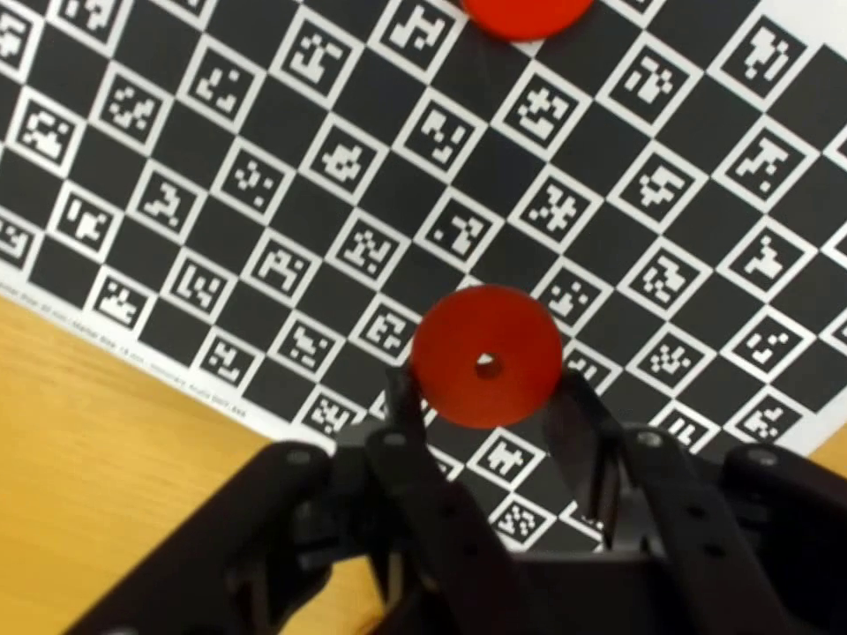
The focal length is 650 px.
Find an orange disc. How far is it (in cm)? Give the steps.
Location: (488, 338)
Edge pixels: (457, 292), (517, 421)
Apparent size = √((517 − 457)² + (421 − 292)²) = 142 px
Actual size ≈ 3.6 cm
Depth = focal length × actual size ÷ apparent size = 650 × 3.6 ÷ 142 = 16.5 cm
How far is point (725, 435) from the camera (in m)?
0.21
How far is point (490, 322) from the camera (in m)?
0.16
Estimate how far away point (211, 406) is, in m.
0.23
